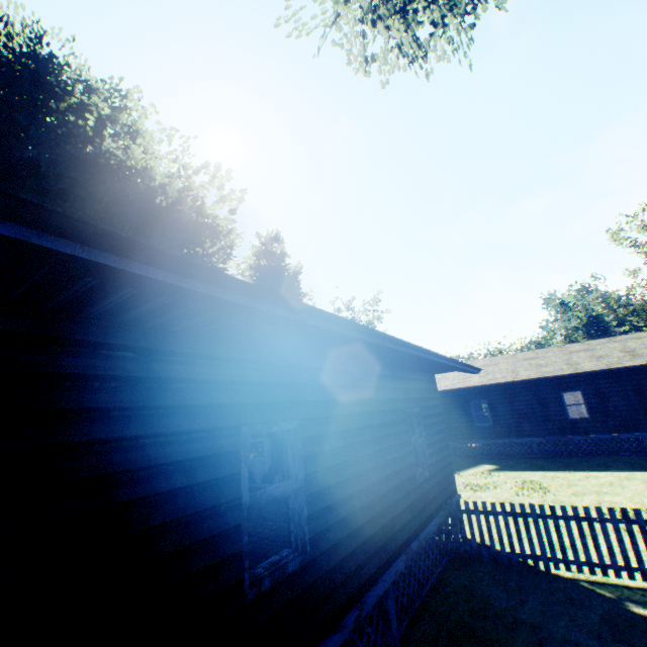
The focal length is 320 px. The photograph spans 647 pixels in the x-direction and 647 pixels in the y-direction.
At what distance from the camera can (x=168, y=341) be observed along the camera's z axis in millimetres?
3033

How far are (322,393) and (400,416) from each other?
305 cm

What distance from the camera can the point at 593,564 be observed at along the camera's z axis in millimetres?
6367

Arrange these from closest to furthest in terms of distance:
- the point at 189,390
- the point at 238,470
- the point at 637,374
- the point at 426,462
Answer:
the point at 189,390, the point at 238,470, the point at 426,462, the point at 637,374

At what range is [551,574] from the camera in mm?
6617

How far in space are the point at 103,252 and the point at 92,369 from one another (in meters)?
1.36

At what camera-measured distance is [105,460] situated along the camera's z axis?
2.40m

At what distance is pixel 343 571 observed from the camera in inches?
170

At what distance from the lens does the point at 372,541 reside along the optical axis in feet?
16.7

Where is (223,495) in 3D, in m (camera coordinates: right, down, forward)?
(-0.96, 1.67, 3.13)

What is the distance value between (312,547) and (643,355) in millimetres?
21859

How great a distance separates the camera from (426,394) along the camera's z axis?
9086 millimetres

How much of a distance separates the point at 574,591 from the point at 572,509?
142cm

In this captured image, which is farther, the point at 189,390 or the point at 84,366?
the point at 189,390

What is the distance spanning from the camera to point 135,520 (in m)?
2.47

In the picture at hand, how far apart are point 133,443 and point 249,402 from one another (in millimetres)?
1280

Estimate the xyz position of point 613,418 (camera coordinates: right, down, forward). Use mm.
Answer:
(15696, 5122, 17531)

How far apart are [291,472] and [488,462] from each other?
19020mm

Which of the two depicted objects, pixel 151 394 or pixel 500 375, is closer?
pixel 151 394

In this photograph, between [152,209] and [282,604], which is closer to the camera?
[282,604]

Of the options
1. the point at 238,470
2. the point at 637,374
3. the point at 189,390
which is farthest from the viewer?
the point at 637,374

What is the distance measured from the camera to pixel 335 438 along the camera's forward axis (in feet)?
16.1

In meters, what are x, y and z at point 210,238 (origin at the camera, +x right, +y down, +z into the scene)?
(-6.99, -5.29, 20.05)
